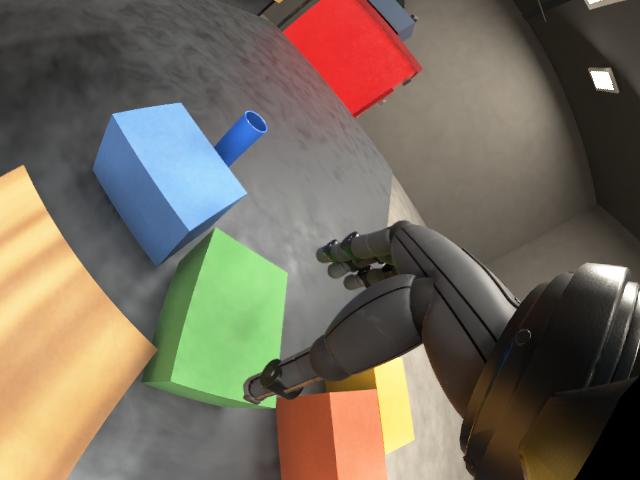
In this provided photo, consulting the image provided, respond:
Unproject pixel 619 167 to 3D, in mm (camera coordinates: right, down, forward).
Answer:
(5794, -1403, 2810)

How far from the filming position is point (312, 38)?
1.318 m

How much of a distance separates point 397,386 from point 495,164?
6235 mm

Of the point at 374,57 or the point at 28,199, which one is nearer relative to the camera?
the point at 28,199

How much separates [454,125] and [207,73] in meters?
5.720

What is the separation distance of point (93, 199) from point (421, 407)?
2.902 meters

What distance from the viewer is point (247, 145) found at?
0.280 meters

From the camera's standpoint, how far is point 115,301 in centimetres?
18.8

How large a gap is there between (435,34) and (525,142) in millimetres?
2965

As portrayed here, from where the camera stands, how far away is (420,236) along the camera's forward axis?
0.320 ft

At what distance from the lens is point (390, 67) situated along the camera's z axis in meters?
1.307

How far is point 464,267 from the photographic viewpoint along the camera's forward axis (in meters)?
0.073

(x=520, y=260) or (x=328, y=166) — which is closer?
(x=328, y=166)

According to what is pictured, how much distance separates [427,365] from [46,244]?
10.856 feet

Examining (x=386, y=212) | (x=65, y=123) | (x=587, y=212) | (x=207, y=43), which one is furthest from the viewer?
(x=587, y=212)

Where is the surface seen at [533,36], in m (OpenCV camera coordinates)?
(4.392, -4.186, 3.228)

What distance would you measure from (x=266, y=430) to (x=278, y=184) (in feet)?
1.261

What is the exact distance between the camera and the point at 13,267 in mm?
103

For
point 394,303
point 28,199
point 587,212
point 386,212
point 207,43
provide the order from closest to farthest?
point 394,303 → point 28,199 → point 207,43 → point 386,212 → point 587,212

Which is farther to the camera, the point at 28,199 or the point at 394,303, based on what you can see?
the point at 28,199

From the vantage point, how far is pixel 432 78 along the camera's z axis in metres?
4.492

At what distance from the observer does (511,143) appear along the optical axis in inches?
181.50

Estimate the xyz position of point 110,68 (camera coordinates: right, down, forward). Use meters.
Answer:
(-0.306, -0.251, 0.258)
